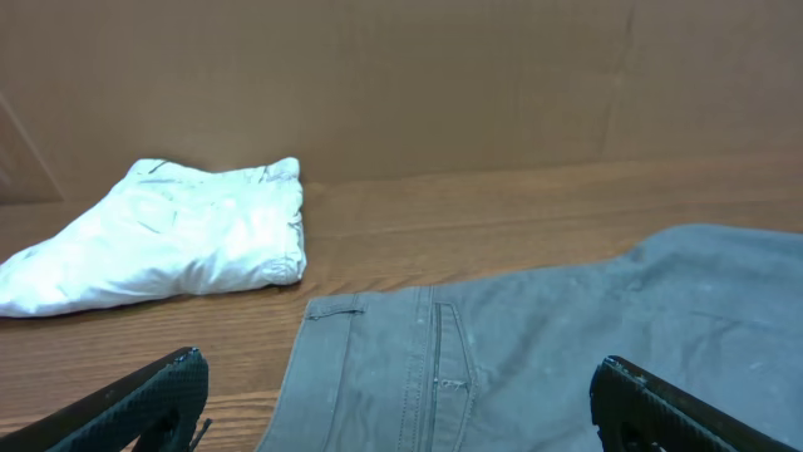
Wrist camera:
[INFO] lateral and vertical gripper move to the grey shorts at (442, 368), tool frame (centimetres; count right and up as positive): 3, -16
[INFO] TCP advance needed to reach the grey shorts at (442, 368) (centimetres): 16
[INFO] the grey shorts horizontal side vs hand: right
